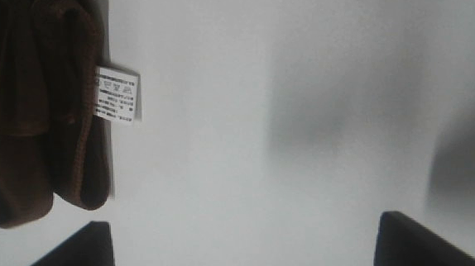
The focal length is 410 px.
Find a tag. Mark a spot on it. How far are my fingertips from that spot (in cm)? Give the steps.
Where the fingertips would meet: pixel (240, 247), depth ≈ 12.0 cm
Tag: pixel (116, 94), depth ≈ 20.3 cm
Forward = object depth - fingertip depth = 20.3 - 12.0 = 8.3 cm
Right of the fingertips ≈ -6.0 cm
Down from the fingertips ≈ -5.4 cm
Straight-line distance = √(forward² + right² + down²) = √(8.3² + (-6.0)² + (-5.4)²) = 11.6 cm
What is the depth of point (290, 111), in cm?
16.1
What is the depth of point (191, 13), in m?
0.17
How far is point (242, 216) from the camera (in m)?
0.19
